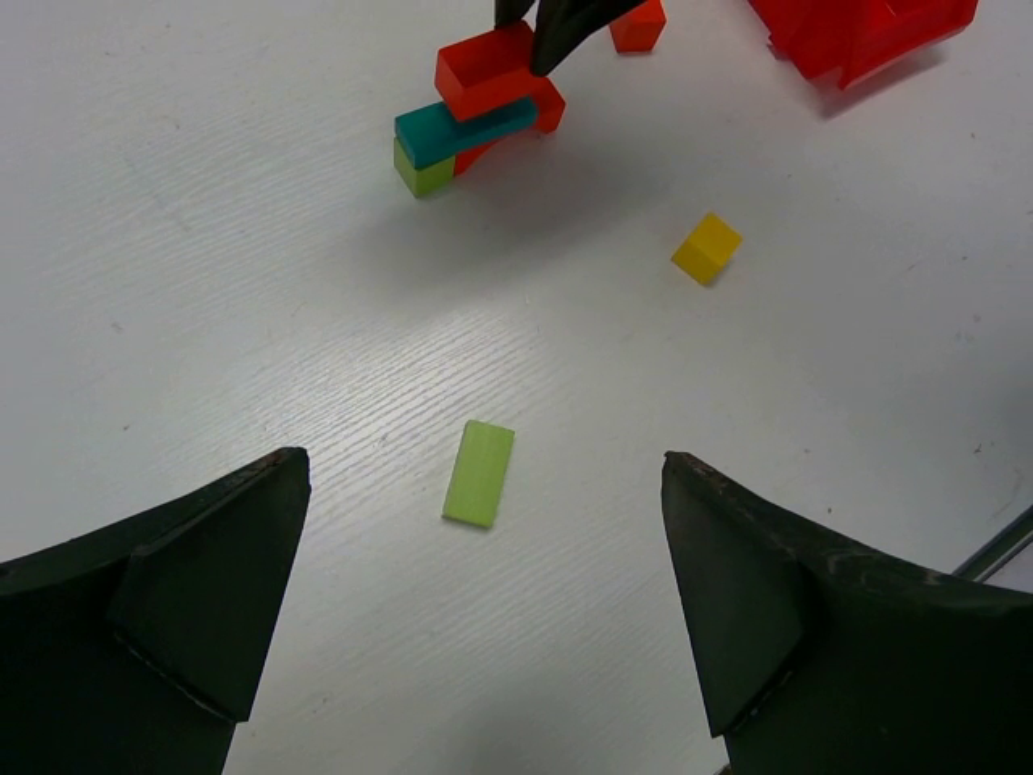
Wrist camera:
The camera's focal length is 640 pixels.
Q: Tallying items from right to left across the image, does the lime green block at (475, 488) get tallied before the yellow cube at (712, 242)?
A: no
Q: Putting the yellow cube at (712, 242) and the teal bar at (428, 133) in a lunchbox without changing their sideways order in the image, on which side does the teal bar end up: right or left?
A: left
